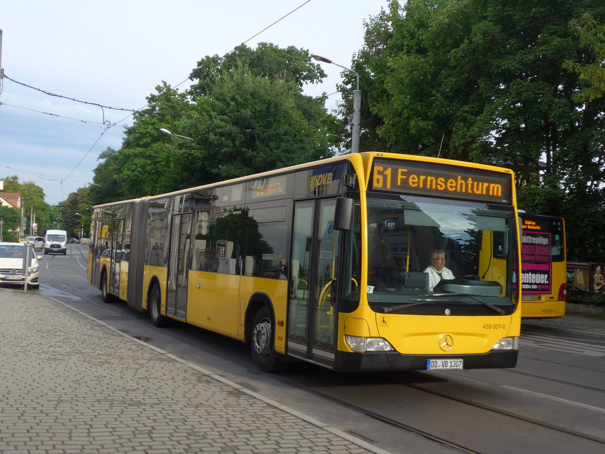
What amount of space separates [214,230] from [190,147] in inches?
901

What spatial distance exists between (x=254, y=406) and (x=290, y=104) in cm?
2858

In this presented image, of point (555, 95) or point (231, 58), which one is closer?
point (555, 95)

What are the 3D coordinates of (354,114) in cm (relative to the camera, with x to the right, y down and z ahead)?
(162, -352, 2012)

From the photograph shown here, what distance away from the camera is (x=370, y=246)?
704 centimetres

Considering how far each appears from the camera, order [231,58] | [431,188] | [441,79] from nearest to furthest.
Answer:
[431,188] < [441,79] < [231,58]

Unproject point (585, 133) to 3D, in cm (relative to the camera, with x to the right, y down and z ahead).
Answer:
(837, -275, 1898)

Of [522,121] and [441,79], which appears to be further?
[441,79]

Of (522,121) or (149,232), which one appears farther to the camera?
(522,121)

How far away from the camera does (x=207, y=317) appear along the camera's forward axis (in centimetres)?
1116

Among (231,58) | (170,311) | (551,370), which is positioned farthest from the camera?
(231,58)

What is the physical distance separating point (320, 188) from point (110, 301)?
43.6ft

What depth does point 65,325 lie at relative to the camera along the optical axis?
12547 millimetres

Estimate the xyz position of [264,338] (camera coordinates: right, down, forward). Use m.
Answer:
(-0.54, 1.57, 9.04)

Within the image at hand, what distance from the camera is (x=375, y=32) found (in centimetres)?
3127

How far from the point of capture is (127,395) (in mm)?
6664

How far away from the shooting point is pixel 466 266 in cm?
739

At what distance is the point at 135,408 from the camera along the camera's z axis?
6137 millimetres

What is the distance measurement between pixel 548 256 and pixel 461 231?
34.6 ft

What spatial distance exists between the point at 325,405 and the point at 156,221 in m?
8.57

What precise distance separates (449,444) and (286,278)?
11.2ft

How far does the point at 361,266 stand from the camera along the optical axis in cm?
698

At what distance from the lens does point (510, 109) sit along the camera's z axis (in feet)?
66.8
